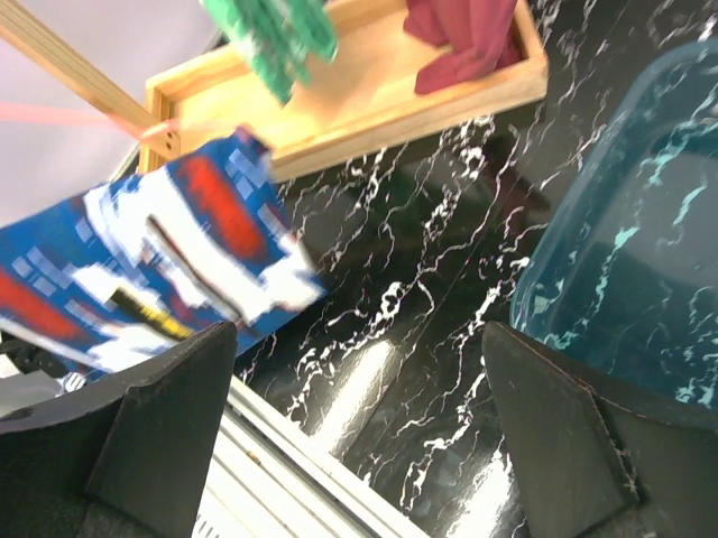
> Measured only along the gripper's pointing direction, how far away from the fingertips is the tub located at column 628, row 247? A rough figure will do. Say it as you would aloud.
twenty-two centimetres
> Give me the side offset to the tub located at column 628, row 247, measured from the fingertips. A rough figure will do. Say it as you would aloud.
right: twenty-seven centimetres
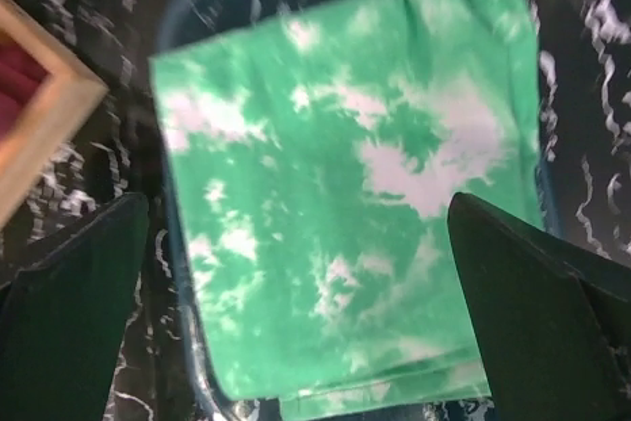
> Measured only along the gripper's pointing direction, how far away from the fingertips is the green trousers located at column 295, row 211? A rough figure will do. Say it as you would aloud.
ten centimetres
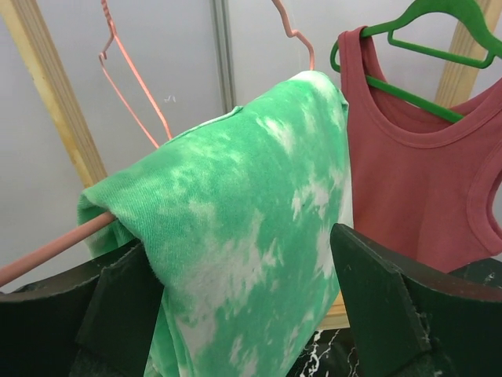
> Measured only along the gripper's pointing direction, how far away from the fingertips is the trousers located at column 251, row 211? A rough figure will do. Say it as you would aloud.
one centimetre
